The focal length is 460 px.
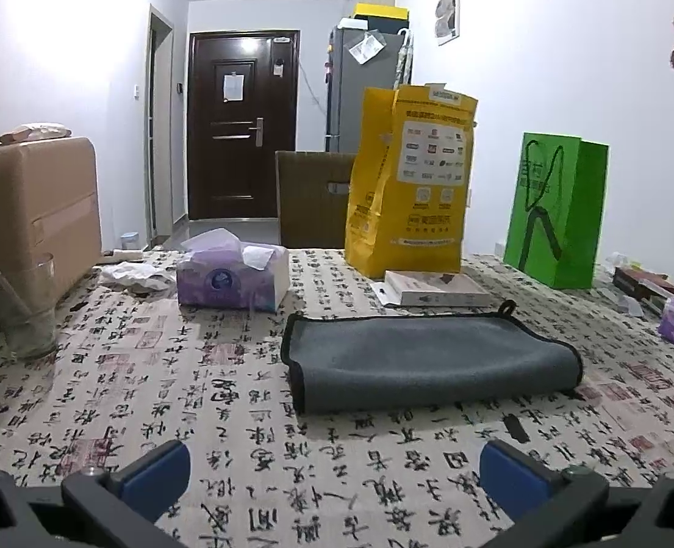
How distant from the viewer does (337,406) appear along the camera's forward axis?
1.207ft

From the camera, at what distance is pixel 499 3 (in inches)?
65.88

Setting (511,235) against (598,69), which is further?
(598,69)

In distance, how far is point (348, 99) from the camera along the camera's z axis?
3.170m

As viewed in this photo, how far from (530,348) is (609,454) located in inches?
6.42

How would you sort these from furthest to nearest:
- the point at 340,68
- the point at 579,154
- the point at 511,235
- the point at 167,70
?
the point at 167,70 > the point at 340,68 > the point at 511,235 > the point at 579,154

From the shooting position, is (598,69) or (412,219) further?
(598,69)

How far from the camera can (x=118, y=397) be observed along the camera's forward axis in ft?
1.222

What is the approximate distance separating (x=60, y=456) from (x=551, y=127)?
1.626m

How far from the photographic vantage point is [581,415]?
37.4 centimetres

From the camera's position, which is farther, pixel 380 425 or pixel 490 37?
pixel 490 37

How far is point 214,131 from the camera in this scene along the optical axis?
15.157 ft

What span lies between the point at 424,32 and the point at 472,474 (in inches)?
120.71

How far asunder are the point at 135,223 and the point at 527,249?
3.172 metres

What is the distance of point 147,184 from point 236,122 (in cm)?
144.4

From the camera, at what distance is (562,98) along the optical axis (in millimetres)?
1330

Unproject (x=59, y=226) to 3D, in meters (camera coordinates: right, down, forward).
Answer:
(-0.386, -0.077, 0.553)

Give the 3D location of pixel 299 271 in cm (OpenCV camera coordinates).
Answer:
(-6.3, -0.4, 75.7)

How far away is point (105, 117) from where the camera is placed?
2543 millimetres

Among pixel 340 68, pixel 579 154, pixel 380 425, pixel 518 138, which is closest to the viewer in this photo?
pixel 380 425

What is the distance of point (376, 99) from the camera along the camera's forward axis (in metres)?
0.689

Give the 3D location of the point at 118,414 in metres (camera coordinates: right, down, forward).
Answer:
(-0.189, 0.116, 0.347)

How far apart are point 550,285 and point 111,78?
9.513ft
